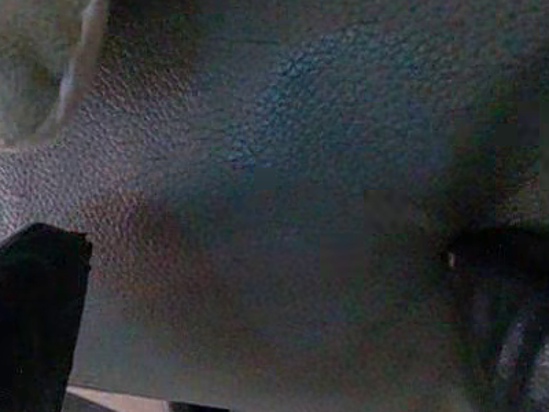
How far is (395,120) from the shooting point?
0.087 m

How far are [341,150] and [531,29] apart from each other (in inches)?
1.23

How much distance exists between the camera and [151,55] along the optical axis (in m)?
0.090

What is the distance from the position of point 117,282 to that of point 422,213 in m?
0.063

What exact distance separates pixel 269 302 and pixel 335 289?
0.014 m

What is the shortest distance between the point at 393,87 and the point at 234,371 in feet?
0.237

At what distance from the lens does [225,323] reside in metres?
0.115

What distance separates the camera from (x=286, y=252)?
0.341 ft

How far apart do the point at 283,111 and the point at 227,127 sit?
0.033 ft

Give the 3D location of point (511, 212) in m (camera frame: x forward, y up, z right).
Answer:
(0.096, -0.001, 0.040)

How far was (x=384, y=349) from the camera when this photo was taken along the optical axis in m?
0.115

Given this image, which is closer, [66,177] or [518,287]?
[518,287]

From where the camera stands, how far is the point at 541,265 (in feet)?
0.265

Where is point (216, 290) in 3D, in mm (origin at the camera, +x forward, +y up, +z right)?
(111, -17, -12)

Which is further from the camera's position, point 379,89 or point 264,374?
point 264,374

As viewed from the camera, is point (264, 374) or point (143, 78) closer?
point (143, 78)

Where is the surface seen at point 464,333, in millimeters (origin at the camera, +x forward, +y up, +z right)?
(91, -20, 30)

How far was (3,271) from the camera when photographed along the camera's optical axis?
71mm

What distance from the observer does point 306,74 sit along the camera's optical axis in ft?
0.280

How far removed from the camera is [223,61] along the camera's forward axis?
3.44 inches

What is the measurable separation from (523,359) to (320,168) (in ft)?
0.135
